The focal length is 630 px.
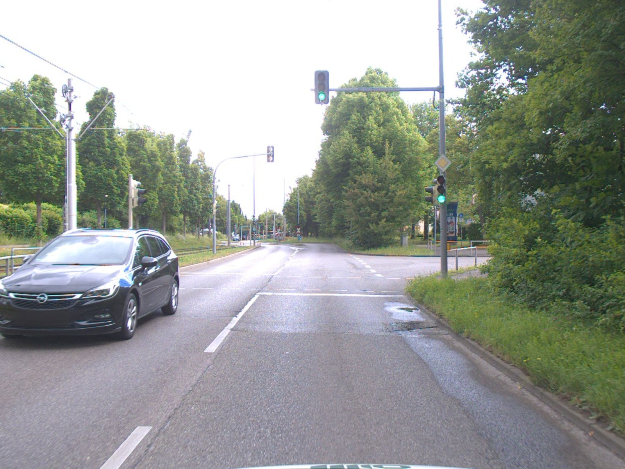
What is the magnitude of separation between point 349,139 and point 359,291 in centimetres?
3970

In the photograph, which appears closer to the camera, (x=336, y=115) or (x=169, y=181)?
(x=336, y=115)

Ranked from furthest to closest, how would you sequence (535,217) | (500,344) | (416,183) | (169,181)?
(169,181), (416,183), (535,217), (500,344)

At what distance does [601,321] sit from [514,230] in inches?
107

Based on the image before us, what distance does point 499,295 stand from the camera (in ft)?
36.9

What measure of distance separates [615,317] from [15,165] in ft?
115

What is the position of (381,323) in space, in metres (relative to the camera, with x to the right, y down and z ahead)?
(1.18, 1.45, 10.80)

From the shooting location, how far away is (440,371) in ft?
23.4

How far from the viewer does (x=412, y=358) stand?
25.5 ft

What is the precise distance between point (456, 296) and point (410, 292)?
11.7ft

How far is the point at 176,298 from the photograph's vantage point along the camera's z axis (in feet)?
38.2

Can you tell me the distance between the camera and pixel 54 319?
8.52 metres

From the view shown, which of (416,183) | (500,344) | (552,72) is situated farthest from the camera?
(416,183)

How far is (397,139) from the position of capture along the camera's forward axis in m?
56.6

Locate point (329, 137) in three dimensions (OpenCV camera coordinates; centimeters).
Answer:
(175, -943, 6429)

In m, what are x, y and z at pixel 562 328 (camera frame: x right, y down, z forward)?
(3.01, 1.08, 7.54)

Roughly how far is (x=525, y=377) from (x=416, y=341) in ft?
9.42

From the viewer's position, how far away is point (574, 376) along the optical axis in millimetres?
5712

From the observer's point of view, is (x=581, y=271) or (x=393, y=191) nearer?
(x=581, y=271)

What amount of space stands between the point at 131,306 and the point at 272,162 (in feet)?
100

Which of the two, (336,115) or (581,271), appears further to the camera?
(336,115)

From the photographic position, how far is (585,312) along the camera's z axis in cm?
870

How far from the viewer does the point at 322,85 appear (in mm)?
19182
